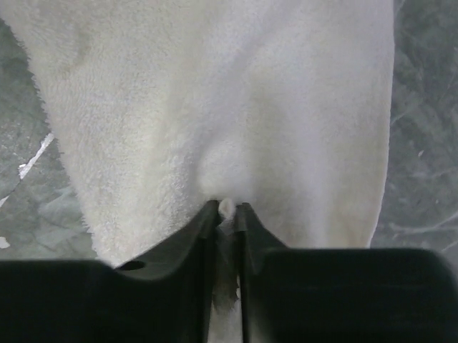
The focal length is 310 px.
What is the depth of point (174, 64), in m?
0.125
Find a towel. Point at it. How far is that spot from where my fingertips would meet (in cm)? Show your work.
Where the fingertips would meet: pixel (227, 209), depth ≈ 14.9 cm
Towel: pixel (215, 98), depth ≈ 12.9 cm
Ahead = object depth − fingertip depth = 12.9 − 14.9 = -2.0 cm
Right of the fingertips ≈ -0.4 cm
Down from the fingertips ≈ -4.9 cm
Total distance = √(ahead² + right² + down²) = √((-2.0)² + (-0.4)² + (-4.9)²) = 5.3 cm
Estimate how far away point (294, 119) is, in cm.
14.1
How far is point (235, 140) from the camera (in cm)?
13.7
